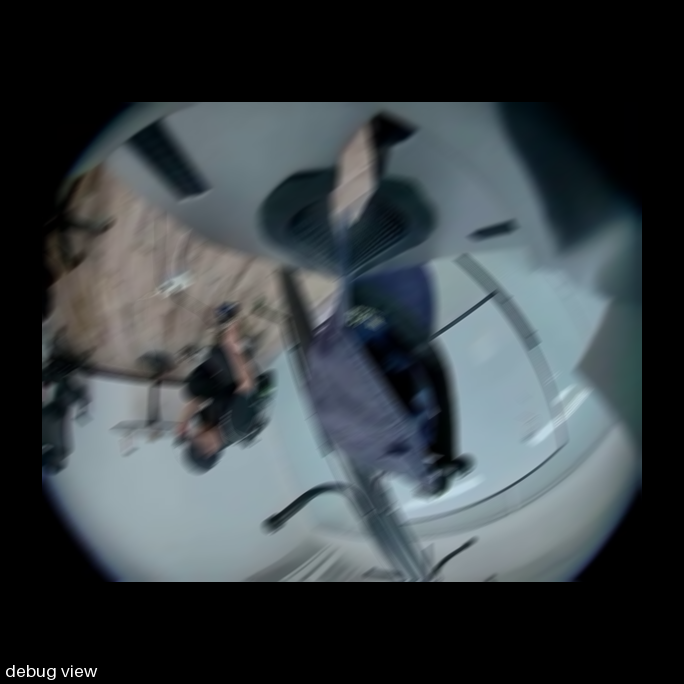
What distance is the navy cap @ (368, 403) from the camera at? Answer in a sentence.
The navy cap @ (368, 403) sits 3.6 in from the camera.

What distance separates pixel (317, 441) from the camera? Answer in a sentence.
Pixel (317, 441) has a depth from the camera of 46.3 in.

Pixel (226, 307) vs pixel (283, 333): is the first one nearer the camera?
yes

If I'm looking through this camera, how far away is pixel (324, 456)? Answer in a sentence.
The photo places pixel (324, 456) at a depth of 43.4 in.

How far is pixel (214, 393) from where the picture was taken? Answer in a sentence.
The range from the camera to pixel (214, 393) is 32.5 in.

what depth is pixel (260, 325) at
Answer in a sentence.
The distance between the lens and pixel (260, 325) is 45.5 in.

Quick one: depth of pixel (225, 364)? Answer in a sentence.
From the lens, pixel (225, 364) is about 33.2 in away.

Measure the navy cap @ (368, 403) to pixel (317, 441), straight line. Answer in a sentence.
The 3D distance between the navy cap @ (368, 403) and pixel (317, 441) comes to 55.7 in.

